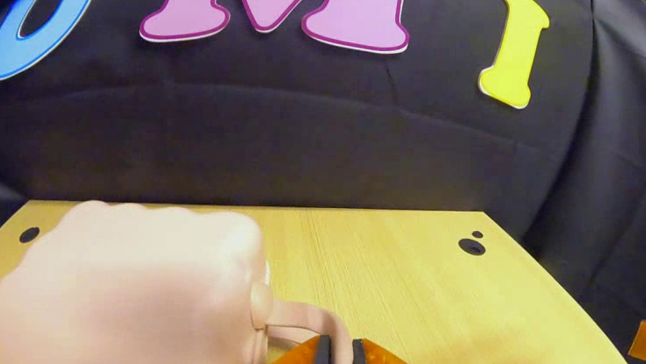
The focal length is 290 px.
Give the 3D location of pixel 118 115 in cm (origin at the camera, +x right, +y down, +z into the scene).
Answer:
(-29.7, -12.0, 32.3)

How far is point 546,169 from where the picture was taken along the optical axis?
1.703 feet

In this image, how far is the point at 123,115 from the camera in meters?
0.33

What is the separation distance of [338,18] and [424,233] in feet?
1.39

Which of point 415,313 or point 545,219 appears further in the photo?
point 545,219

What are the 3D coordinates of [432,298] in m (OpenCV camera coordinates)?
(0.152, 0.182, 0.346)

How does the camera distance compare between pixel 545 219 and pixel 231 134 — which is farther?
pixel 545 219

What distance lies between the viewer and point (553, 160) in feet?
1.68

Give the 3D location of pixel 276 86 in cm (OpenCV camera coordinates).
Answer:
(-6.3, -14.4, 35.6)

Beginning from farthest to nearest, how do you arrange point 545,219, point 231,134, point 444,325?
point 545,219 > point 231,134 > point 444,325

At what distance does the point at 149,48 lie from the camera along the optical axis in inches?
11.05

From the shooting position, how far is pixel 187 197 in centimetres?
42.6

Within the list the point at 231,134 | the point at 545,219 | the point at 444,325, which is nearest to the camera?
the point at 444,325

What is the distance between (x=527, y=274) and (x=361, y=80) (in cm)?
47.5

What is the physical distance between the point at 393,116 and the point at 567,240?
63.5 centimetres

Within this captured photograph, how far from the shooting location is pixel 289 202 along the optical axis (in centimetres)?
46.8

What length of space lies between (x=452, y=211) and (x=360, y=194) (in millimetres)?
229

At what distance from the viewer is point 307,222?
46.9cm

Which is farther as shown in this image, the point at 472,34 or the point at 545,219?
the point at 545,219

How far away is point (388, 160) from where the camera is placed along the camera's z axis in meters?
0.45

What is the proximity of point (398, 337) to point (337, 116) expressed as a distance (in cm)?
33.8

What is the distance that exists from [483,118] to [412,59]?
181mm

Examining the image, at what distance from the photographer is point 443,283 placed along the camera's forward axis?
0.38 metres
